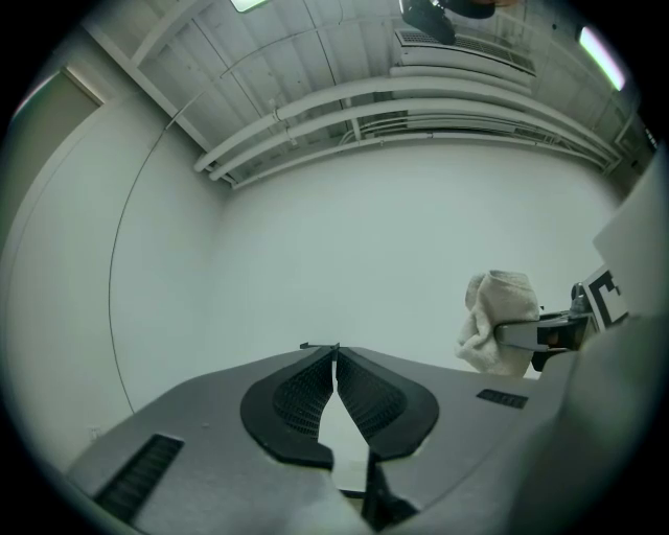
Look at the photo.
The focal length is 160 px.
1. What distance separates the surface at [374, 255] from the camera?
0.927 m.
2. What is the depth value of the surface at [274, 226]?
1.229 m.
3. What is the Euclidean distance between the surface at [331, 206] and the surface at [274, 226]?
0.498 m.
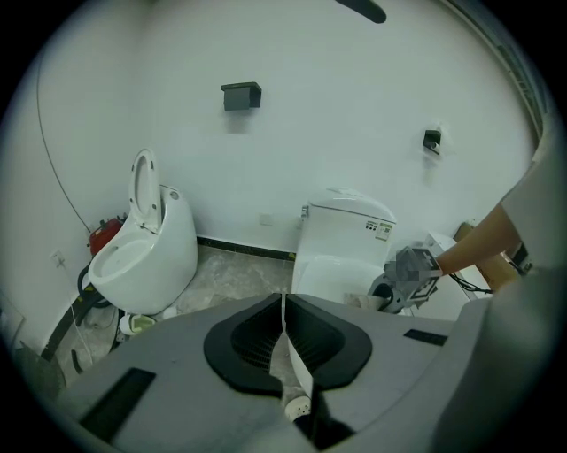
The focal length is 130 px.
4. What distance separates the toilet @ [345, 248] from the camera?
0.539 m.
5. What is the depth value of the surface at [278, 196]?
0.824 m.
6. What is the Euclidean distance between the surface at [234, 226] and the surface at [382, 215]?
0.922 m.
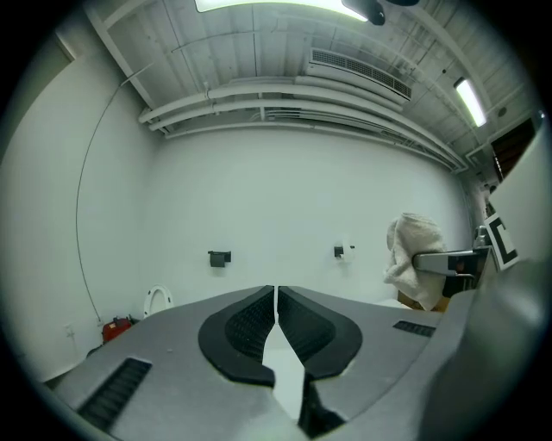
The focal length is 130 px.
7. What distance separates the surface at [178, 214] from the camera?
1.269 m.
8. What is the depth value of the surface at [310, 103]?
1.097 m.
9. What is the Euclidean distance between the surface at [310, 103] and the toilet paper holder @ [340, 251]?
1.577 m.
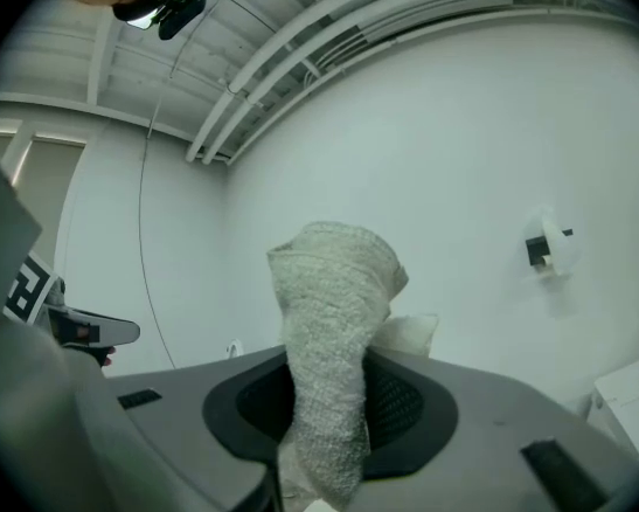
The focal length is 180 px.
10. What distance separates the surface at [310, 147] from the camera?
1.159 m.
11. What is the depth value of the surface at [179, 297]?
1.402 m.
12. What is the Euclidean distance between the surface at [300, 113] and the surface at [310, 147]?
0.429 m.
